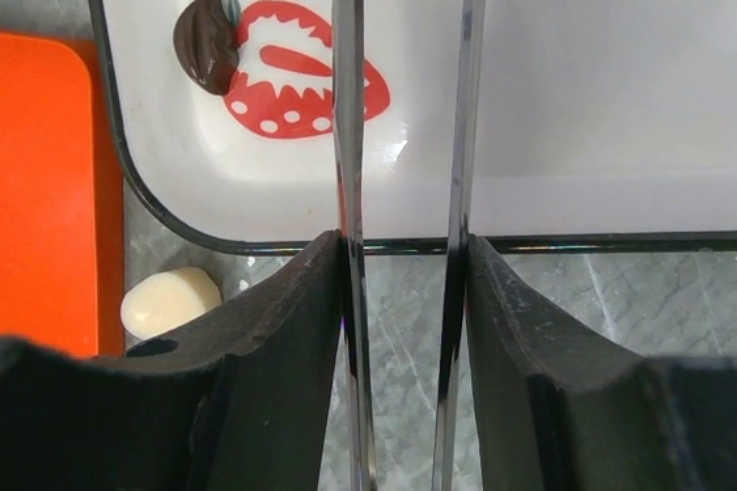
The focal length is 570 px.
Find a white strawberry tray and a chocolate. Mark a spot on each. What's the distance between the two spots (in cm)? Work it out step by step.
White strawberry tray: pixel (733, 72), depth ≈ 17.8 cm
Chocolate: pixel (204, 46), depth ≈ 18.5 cm
Gap in the image plane ≈ 17.0 cm
Depth gap = 18.5 − 17.8 = 0.7 cm
Distance = √(gap in the image plane² + depth gap²) = √(17.0² + 0.7²) = 17.0 cm
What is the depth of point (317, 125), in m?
0.197
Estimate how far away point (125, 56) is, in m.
0.188
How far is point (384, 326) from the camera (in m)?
0.214
